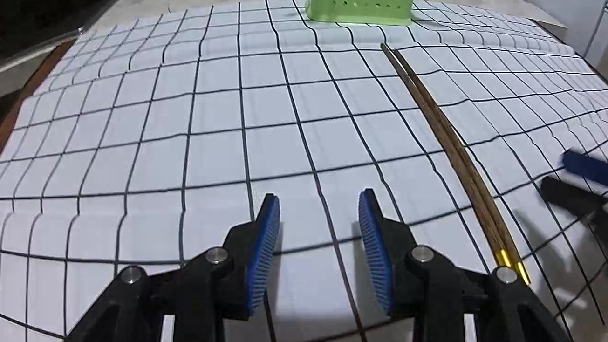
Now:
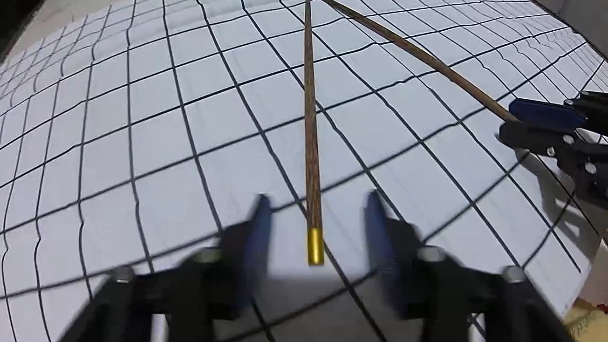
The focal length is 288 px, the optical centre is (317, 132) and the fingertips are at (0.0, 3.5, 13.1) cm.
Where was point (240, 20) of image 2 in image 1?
[349, 53]
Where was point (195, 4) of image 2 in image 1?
[304, 27]
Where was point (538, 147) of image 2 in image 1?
[579, 210]
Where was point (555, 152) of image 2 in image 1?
[594, 218]
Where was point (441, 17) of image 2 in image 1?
[521, 83]
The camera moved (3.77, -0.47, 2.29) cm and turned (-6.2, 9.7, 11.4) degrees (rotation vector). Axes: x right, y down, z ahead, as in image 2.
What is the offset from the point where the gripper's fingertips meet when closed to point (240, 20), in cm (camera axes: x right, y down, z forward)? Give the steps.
Match in image 1: (349, 53)
Lens distortion: too large to triangulate
Depth by eye ≈ 24.4 cm
Right of the camera ≈ -7.1 cm
Down from the camera ≈ -10.3 cm
From the fingertips = (right, down, depth) - fingertips = (-7.1, -10.3, 24.4) - (0.0, 3.5, 13.1) = (-7.1, -13.8, 11.3) cm
Would the fingertips close on that exact spot? no
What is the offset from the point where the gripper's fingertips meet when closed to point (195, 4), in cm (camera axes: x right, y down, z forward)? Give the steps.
Match in image 1: (304, 27)
Lens distortion: too large to triangulate
Depth by eye ≈ 25.3 cm
Right of the camera ≈ -12.4 cm
Down from the camera ≈ -13.0 cm
From the fingertips = (right, down, depth) - fingertips = (-12.4, -13.0, 25.3) - (0.0, 3.5, 13.1) = (-12.4, -16.5, 12.2) cm
Would the fingertips close on that exact spot? no
